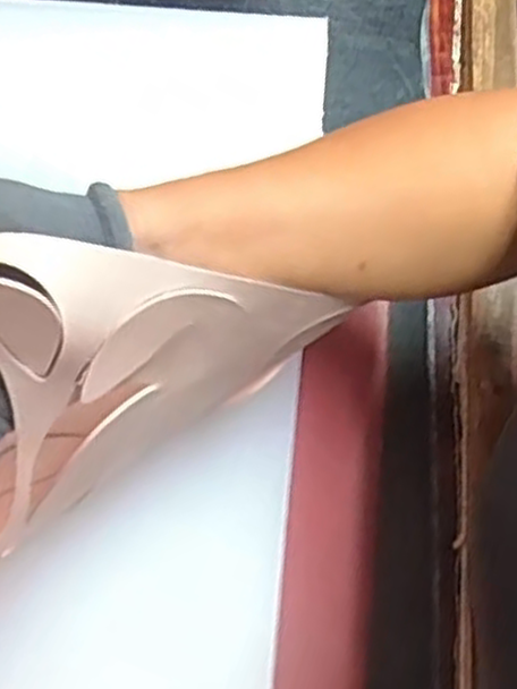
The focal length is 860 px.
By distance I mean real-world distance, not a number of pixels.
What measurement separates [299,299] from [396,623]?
188mm

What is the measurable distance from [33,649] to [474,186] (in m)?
0.290

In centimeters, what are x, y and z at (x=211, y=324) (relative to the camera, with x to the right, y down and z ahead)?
(-1.8, -0.9, 35.5)

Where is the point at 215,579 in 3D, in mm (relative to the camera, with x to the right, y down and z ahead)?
(-18, 111, 451)

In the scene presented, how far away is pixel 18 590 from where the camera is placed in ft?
1.449

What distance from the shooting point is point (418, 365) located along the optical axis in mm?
509

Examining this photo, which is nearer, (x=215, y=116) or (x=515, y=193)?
(x=515, y=193)

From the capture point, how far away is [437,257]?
0.356 metres

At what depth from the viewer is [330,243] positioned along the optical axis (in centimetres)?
34.8

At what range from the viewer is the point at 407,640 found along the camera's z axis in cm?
45.3

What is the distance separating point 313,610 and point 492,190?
0.228 meters

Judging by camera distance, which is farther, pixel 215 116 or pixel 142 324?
pixel 215 116

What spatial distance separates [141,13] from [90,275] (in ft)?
1.036

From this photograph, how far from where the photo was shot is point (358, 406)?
486mm

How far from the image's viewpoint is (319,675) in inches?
17.52

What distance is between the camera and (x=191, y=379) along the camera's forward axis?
37.4 cm

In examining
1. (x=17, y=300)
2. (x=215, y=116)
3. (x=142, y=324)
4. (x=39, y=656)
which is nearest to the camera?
(x=17, y=300)

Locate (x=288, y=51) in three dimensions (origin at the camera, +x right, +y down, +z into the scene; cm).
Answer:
(1.9, -20.0, 57.0)

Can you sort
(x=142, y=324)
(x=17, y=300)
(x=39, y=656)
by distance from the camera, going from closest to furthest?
(x=17, y=300) < (x=142, y=324) < (x=39, y=656)

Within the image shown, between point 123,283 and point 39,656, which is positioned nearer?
point 123,283

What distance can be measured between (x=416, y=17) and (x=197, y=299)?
36.4 centimetres

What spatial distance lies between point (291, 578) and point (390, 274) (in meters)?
0.174

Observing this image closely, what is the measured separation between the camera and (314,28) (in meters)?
0.568
